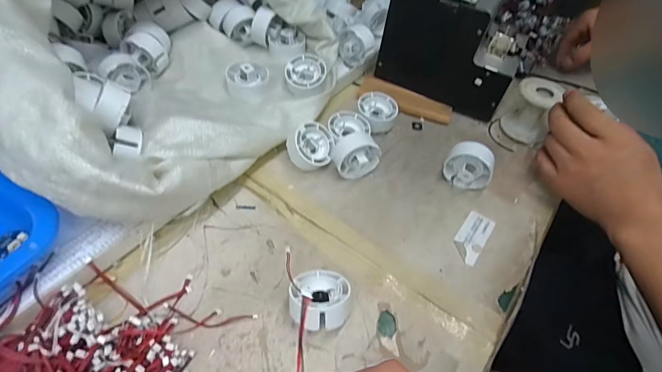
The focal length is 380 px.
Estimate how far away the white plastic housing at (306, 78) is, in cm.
49.7
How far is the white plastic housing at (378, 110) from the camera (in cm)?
50.6
